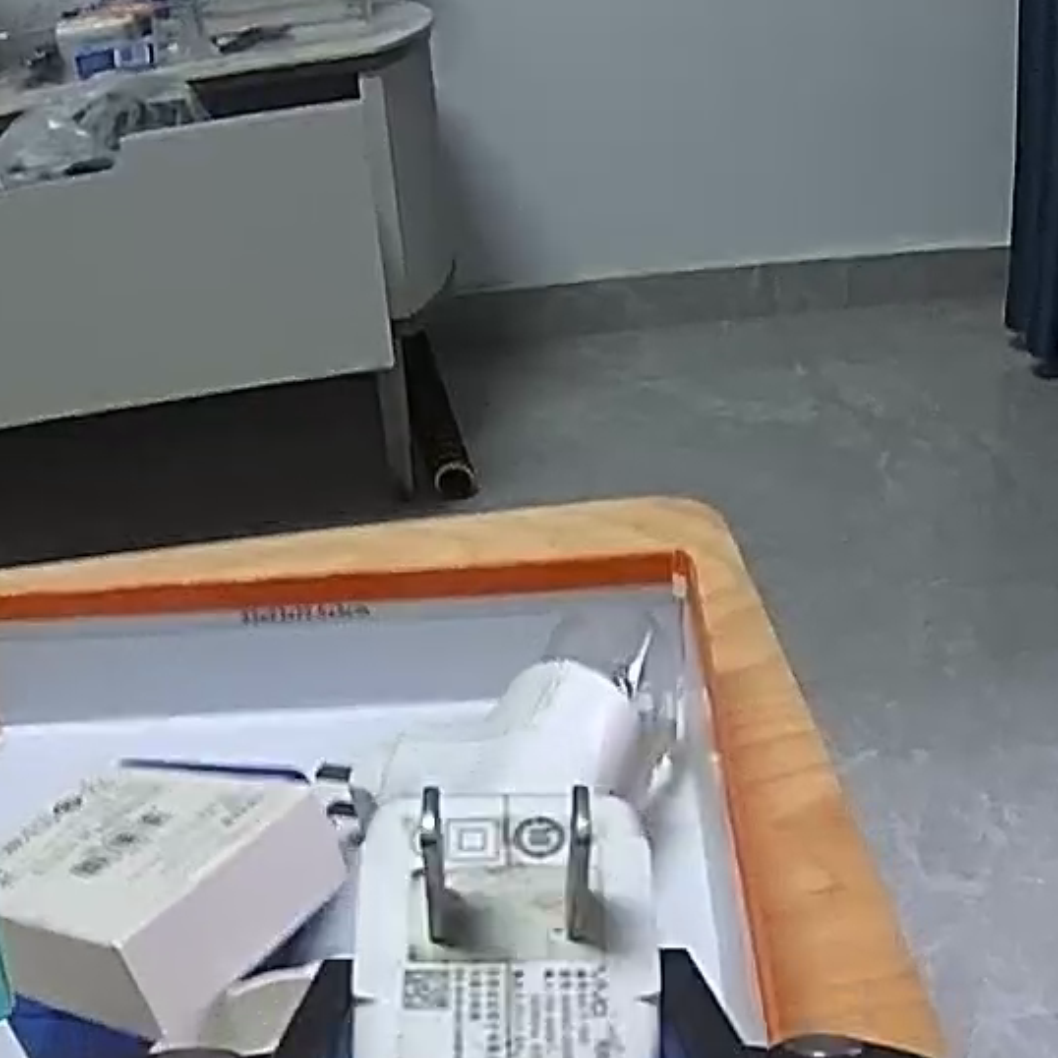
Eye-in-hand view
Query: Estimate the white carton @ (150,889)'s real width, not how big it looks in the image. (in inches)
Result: 2.6 inches.
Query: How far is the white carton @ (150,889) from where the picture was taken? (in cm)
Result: 27.8 centimeters.
